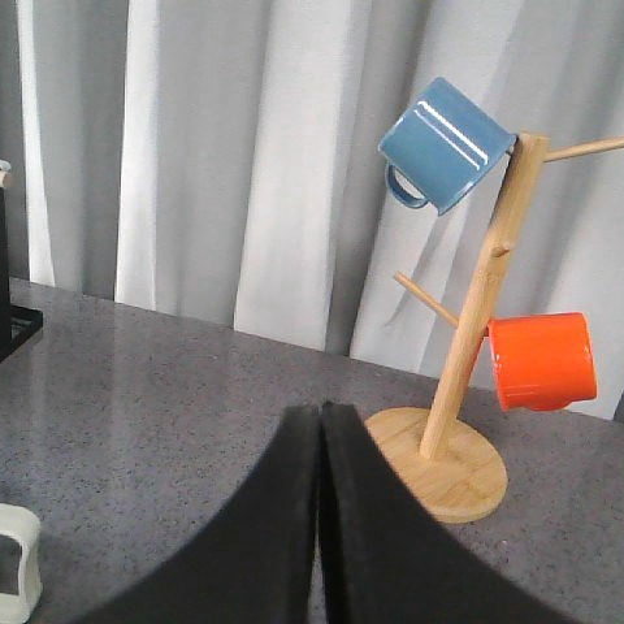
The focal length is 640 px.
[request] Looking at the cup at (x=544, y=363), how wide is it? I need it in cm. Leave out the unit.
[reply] 6.7
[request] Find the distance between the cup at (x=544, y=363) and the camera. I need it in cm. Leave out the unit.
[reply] 46.6
